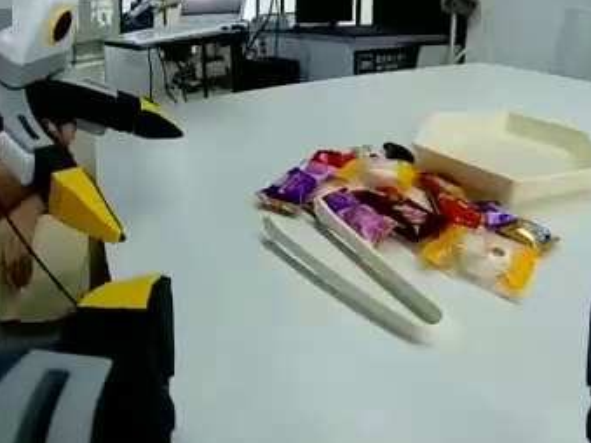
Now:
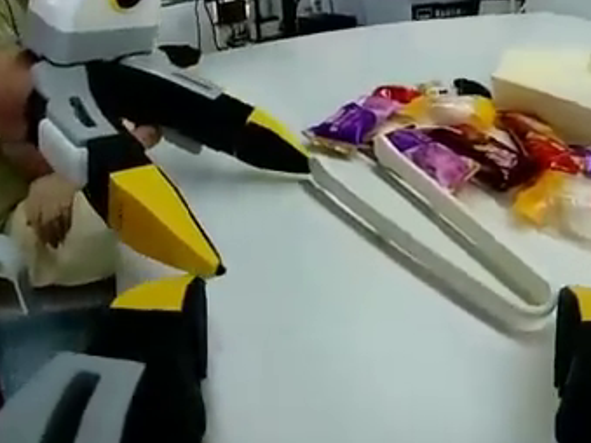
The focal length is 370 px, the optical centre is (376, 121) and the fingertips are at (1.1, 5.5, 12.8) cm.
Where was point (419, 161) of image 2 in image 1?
[348, 220]
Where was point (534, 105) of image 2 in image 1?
[447, 169]
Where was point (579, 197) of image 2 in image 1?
[471, 247]
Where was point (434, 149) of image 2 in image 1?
[361, 209]
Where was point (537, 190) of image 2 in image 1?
[441, 242]
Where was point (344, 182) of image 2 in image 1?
[290, 235]
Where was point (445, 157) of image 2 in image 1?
[369, 217]
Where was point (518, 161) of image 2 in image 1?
[427, 218]
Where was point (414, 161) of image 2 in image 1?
[344, 219]
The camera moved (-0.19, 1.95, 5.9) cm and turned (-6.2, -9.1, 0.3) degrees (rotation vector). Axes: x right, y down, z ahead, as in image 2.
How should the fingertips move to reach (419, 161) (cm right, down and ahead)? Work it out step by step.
In image 1: (348, 220)
Lens distortion: too large to triangulate
Depth by eye ≈ 20.2 cm
Right of the camera = (x − centre x) × depth / focal length = (419 − 376) × 20.2 / 370 = 2.3 cm
Down from the camera = (y − centre y) × depth / focal length = (161 − 121) × 20.2 / 370 = 2.2 cm
From the fingertips = (right, down, depth) − fingertips = (2.3, 2.2, 20.2) − (1.1, 5.5, 12.8) = (1.2, -3.3, 7.4) cm
Would closing now pinch that exact spot? no
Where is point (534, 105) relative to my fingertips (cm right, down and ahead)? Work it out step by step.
In image 1: (447, 169)
Lens distortion: too large to triangulate
Depth by eye ≈ 26.0 cm
Right of the camera ≈ 11.9 cm
Down from the camera ≈ -1.2 cm
From the fingertips = (right, down, depth) − fingertips = (11.9, -1.2, 26.0) − (1.1, 5.5, 12.8) = (10.8, -6.7, 13.2) cm
Would closing now pinch that exact spot? no
